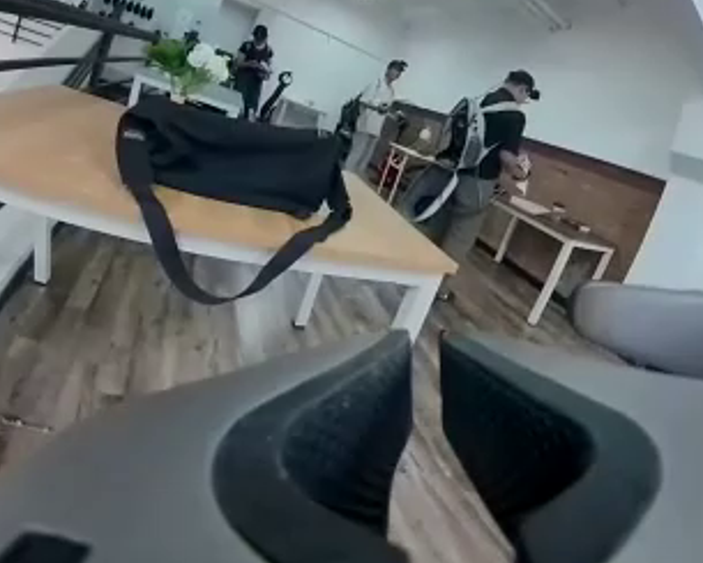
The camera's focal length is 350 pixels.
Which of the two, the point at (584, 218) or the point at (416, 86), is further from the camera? the point at (416, 86)
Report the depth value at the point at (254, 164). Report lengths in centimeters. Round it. 69 centimeters
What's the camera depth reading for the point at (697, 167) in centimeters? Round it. 161 centimeters
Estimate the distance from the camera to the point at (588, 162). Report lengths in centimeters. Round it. 260 centimeters
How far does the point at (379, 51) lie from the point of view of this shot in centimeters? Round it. 519 centimeters
